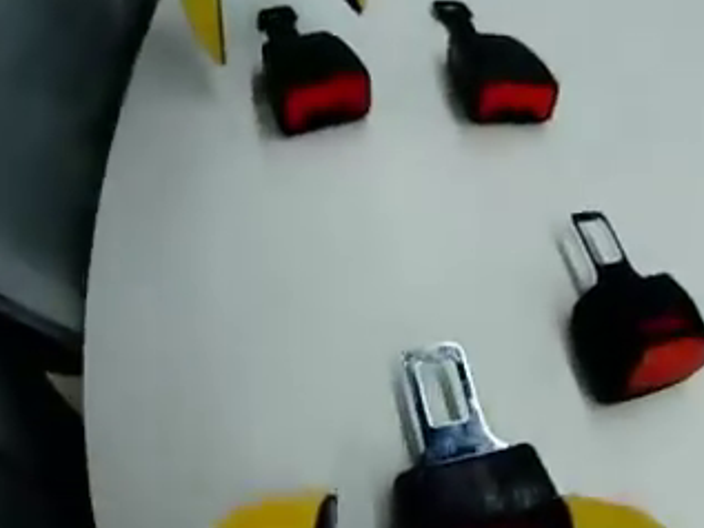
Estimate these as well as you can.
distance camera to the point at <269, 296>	0.186 metres
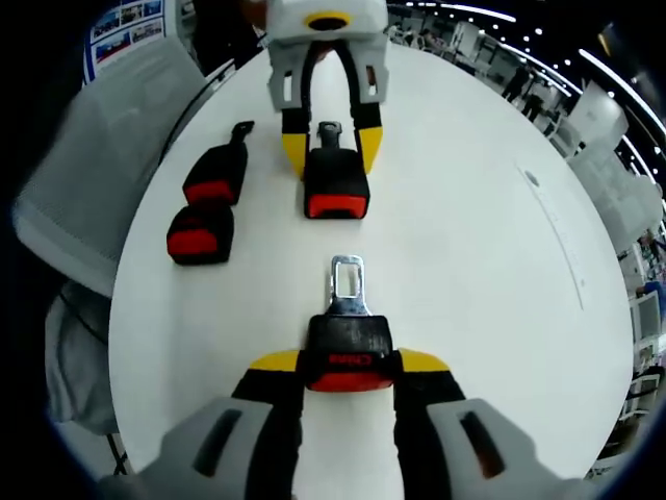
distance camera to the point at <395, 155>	0.235 metres
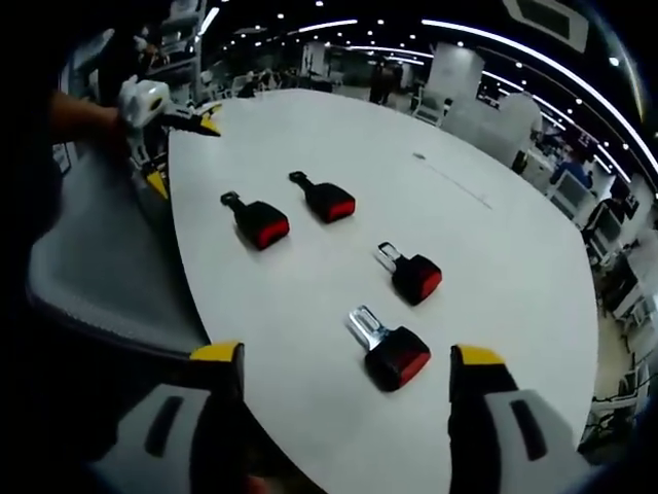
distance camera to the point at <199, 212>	0.298 metres
